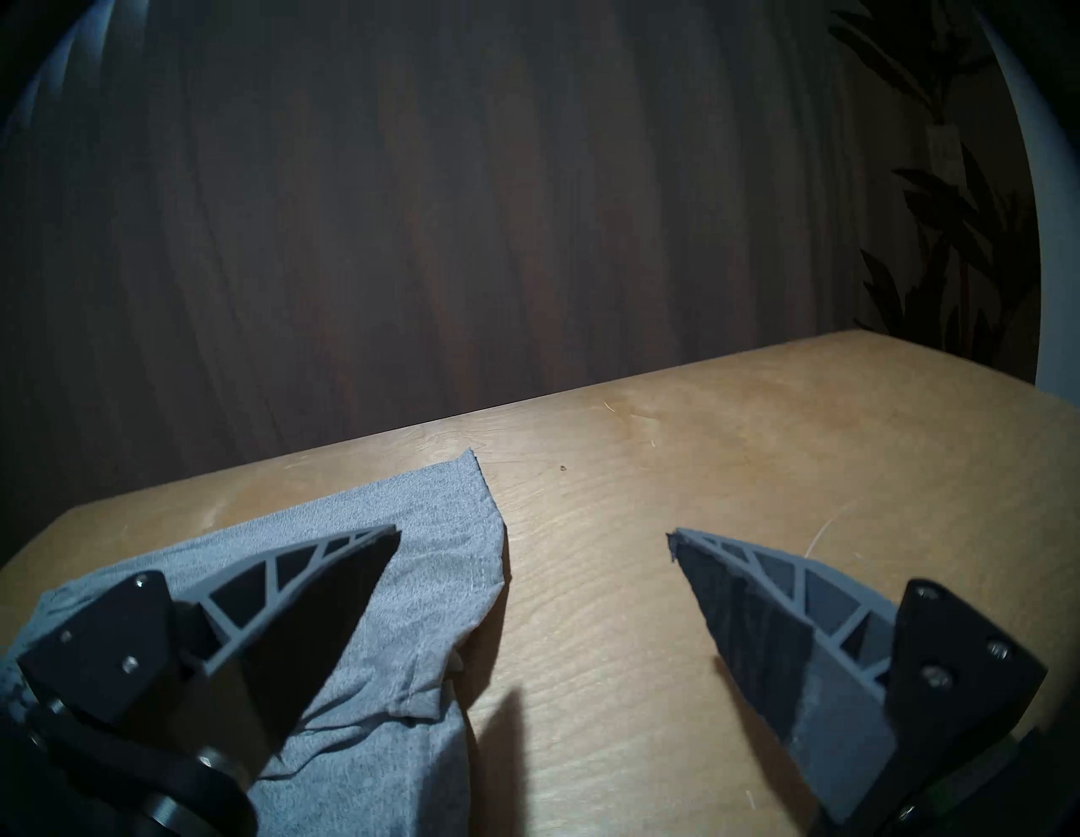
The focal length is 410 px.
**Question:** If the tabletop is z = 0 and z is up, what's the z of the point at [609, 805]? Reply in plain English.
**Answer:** It's 0 mm up.

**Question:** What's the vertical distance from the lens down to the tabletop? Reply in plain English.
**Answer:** The camera is at 150 mm.

